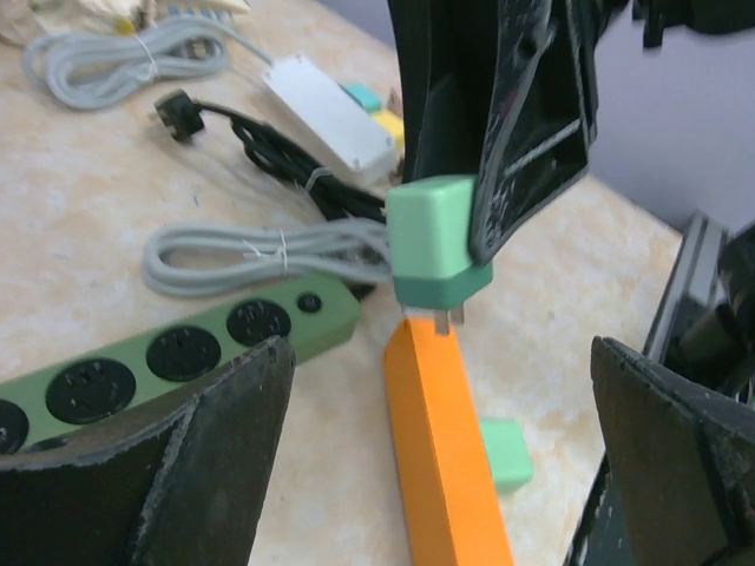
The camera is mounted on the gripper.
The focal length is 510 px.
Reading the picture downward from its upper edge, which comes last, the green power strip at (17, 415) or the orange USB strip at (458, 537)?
The orange USB strip.
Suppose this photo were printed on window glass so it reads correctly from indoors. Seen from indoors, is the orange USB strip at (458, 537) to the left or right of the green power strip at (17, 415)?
Right.
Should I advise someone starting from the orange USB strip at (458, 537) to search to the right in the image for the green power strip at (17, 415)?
No.
